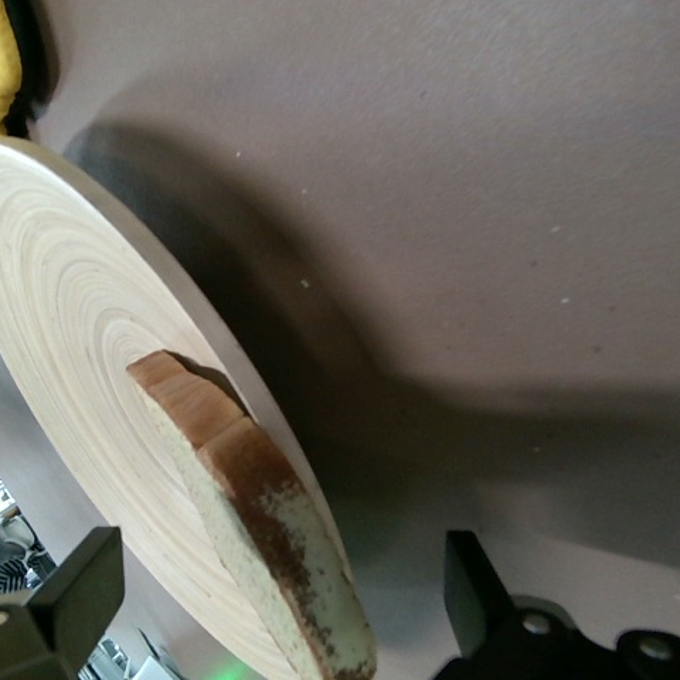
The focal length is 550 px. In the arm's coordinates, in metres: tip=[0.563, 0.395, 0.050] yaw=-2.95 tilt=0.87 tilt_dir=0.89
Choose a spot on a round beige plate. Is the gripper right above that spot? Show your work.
Round beige plate: at (81, 291)
Spot straight below the gripper: (289, 541)
Offset right in the image: about -0.169 m
Offset up in the image: about 0.008 m
Image right, in the arm's axes = (cos(yaw), sin(yaw)) = (cos(-2.95), sin(-2.95)) = (-0.982, -0.190)
Image up, in the arm's axes = (-sin(yaw), cos(yaw)) = (0.190, -0.982)
Move = offset right * image right + offset up * image up = -0.169 * (-0.982, -0.190) + 0.008 * (0.190, -0.982) = (0.167, 0.024) m
Target = tip + move = (0.563, 0.395) + (0.167, 0.024) = (0.730, 0.419) m
Distance to move = sqrt(0.167^2 + 0.024^2) = 0.169 m
Lined up (within 0.02 m)? 0.169 >= 0.02, so no
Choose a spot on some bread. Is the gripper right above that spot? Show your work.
Bread: at (275, 548)
Spot straight below the gripper: (289, 541)
Offset right in the image: about 0.010 m, ignoring height (the point only appears left of the landing spot because of the viewpoint)
Offset up in the image: about 0.022 m
Image right, in the arm's axes = (cos(yaw), sin(yaw)) = (cos(-2.95), sin(-2.95)) = (-0.982, -0.190)
Image up, in the arm's axes = (-sin(yaw), cos(yaw)) = (0.190, -0.982)
Move = offset right * image right + offset up * image up = 0.010 * (-0.982, -0.190) + 0.022 * (0.190, -0.982) = (-0.006, -0.024) m
Target = tip + move = (0.563, 0.395) + (-0.006, -0.024) = (0.557, 0.371) m
Distance to move = sqrt((-0.006)^2 + (-0.024)^2) = 0.025 m
Lined up (within 0.02 m)? 0.025 >= 0.02, so no
